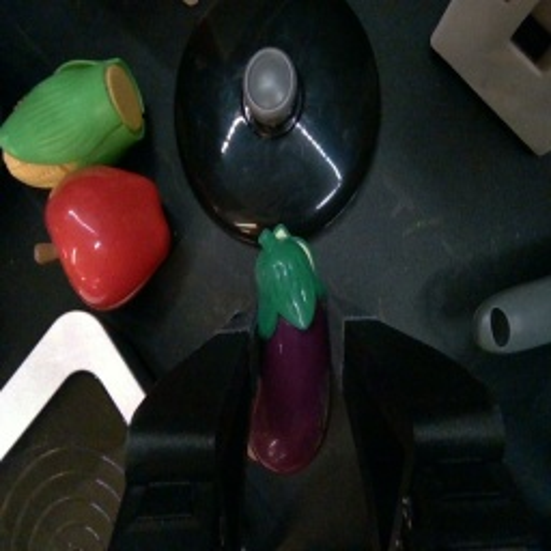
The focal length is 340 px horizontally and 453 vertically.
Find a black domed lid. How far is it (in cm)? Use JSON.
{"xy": [276, 115], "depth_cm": 16.6}
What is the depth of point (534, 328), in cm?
14.8
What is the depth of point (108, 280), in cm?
15.6
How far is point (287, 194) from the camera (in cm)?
17.9
